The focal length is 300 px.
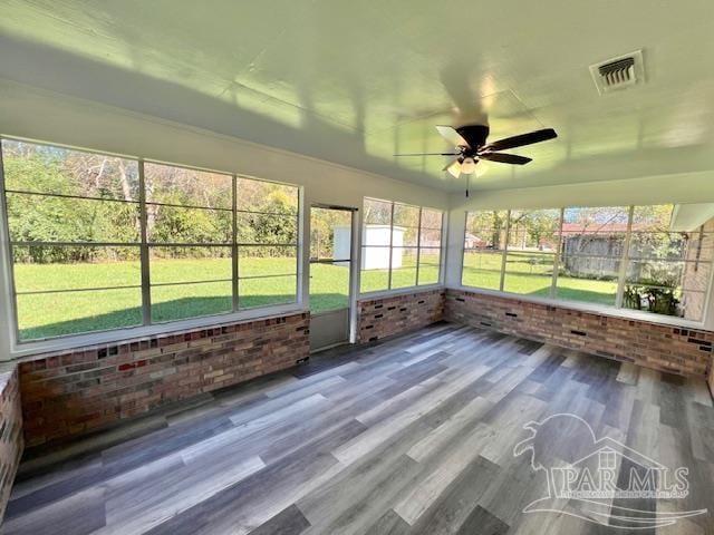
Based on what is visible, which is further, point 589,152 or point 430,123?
point 589,152

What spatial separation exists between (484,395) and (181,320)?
3366mm

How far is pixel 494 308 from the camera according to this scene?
224 inches

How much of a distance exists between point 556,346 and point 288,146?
17.2 feet

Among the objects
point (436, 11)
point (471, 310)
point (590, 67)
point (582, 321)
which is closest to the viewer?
point (436, 11)

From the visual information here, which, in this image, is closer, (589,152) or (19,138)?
(19,138)

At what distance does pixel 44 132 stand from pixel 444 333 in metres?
5.60

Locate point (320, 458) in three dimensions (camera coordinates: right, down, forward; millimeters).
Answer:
(-279, 1472, 2271)

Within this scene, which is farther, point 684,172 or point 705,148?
point 684,172

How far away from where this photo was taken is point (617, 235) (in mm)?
4621

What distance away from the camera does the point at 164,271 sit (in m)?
3.01

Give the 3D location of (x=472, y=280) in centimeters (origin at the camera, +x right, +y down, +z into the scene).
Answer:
(241, 27, 617)

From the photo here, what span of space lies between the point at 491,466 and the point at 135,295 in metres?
3.42

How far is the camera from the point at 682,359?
404 centimetres

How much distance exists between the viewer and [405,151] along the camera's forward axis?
3.37 m

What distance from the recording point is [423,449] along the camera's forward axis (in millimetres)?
2406

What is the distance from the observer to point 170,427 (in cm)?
259

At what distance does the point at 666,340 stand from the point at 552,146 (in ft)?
11.2

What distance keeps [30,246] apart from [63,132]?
3.10 ft

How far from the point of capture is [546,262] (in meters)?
5.28

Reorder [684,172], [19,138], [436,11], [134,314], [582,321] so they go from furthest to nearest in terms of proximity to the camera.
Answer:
1. [582,321]
2. [684,172]
3. [134,314]
4. [19,138]
5. [436,11]

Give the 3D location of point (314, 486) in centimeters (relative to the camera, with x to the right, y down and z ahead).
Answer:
(-29, 150, 202)

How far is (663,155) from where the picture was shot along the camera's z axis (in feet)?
10.5
